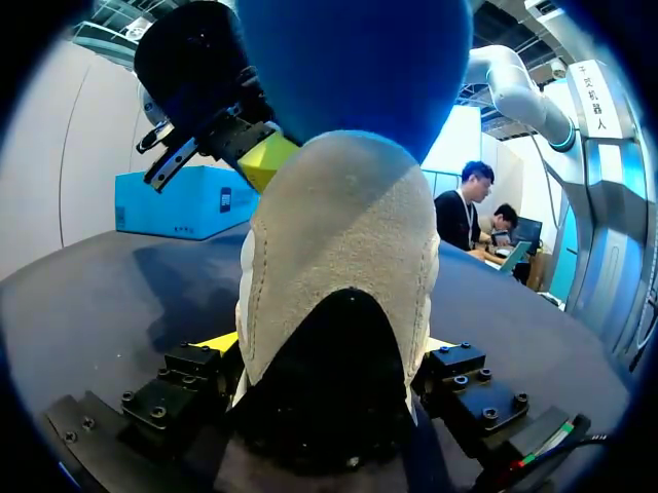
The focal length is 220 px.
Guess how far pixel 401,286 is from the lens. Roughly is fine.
6cm
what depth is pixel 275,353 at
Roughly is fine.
6cm
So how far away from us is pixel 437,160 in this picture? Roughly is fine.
154cm
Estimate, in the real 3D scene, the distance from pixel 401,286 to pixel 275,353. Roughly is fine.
4cm
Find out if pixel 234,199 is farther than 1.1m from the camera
Nope
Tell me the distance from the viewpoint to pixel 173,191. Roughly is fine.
33cm
